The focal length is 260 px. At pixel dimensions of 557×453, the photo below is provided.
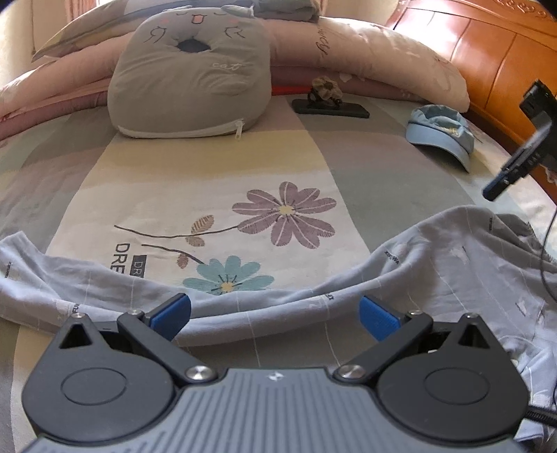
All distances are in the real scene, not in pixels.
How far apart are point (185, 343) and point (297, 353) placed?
0.079 meters

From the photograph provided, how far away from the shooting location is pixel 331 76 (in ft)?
1.924

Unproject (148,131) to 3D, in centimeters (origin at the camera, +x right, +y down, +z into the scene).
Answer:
(-20.7, -16.8, 36.0)

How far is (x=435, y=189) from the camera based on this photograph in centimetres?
33.2

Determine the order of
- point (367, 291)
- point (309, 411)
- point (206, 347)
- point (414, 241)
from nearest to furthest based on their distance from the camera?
point (309, 411), point (206, 347), point (367, 291), point (414, 241)

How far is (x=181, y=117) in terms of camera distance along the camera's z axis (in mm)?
356

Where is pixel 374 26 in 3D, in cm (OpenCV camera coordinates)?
(31.9, -68.0, 59.4)

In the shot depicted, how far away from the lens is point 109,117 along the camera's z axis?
0.449m

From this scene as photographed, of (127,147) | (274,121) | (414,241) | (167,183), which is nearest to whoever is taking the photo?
(414,241)

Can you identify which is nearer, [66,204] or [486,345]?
[486,345]

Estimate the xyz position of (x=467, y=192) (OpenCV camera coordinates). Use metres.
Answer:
(0.317, -0.071, 0.342)

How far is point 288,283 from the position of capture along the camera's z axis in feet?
0.706

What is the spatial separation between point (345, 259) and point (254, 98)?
0.305m

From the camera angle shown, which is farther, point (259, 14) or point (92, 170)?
point (259, 14)

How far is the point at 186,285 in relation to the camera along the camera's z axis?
0.206 metres

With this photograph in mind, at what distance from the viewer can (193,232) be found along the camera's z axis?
247 mm

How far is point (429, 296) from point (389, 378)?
193 mm

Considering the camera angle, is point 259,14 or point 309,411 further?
point 259,14

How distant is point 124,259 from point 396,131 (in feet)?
1.716

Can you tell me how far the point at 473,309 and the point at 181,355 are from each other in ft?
0.859

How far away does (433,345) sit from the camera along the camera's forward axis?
81mm

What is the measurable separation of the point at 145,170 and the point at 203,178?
0.089 m

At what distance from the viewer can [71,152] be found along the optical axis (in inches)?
13.70
